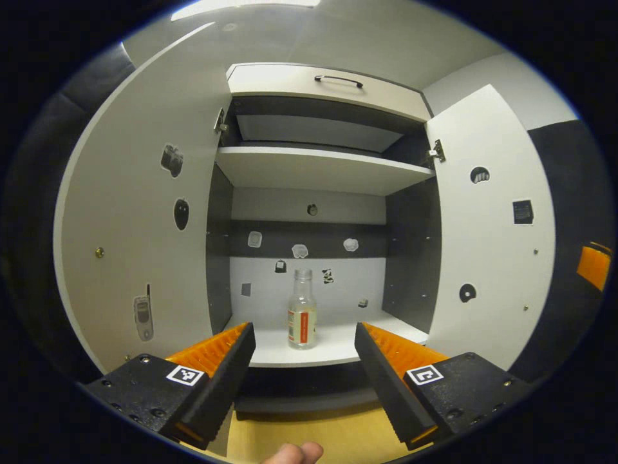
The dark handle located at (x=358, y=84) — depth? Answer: Around 347 mm.
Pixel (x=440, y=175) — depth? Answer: Around 366 mm.
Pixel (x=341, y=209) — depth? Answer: Around 603 mm.
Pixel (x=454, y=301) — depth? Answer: Around 302 mm.
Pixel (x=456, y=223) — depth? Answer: Around 325 mm.
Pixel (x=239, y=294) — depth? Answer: Around 535 mm.
